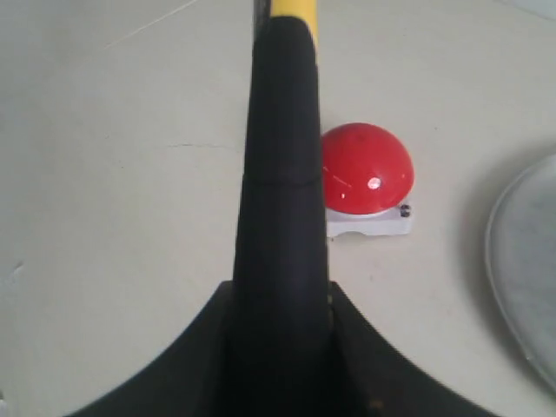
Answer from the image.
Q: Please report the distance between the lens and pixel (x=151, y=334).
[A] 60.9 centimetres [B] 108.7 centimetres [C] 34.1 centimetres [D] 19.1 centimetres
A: [C] 34.1 centimetres
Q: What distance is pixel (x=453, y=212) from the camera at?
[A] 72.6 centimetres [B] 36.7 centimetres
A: [B] 36.7 centimetres
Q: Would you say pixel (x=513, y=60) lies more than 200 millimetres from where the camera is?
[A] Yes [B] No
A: [A] Yes
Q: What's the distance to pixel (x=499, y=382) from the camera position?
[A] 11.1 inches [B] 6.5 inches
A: [A] 11.1 inches
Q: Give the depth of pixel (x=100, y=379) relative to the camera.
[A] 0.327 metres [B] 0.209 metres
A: [A] 0.327 metres
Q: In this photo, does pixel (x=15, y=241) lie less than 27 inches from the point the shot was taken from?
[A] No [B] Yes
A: [B] Yes
